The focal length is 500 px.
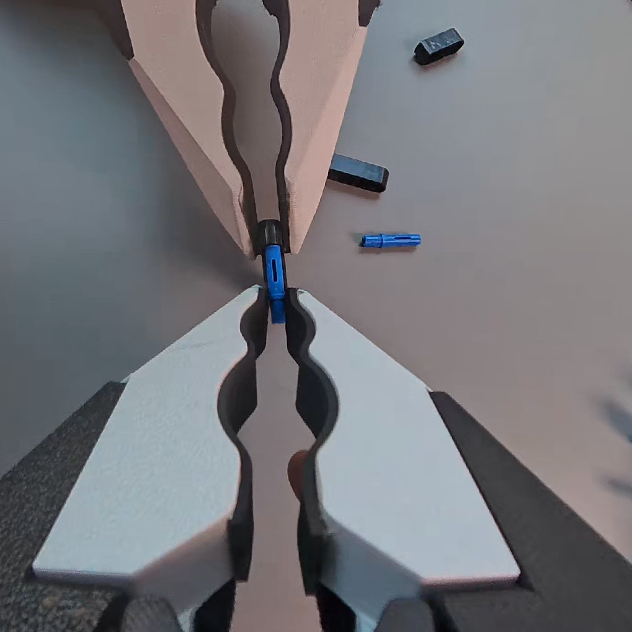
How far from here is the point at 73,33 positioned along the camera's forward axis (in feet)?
0.705

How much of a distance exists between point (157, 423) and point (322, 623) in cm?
12.0

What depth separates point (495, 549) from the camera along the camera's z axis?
0.220 ft

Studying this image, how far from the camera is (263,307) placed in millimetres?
125

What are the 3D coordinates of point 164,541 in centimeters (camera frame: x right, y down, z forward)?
(-2.1, 3.1, 6.5)

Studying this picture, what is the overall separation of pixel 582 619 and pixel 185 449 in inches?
2.29

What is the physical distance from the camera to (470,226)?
22.2 centimetres

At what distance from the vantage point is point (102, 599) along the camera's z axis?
0.189 feet

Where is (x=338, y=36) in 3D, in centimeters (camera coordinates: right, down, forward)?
(0.5, -7.2, 13.4)

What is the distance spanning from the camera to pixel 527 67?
255 millimetres

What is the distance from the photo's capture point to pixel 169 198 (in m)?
0.200

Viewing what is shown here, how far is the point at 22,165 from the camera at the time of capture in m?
0.193

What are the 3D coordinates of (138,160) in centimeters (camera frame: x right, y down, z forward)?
(-7.4, -6.2, 20.3)

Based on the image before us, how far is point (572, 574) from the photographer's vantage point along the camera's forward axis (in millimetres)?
65
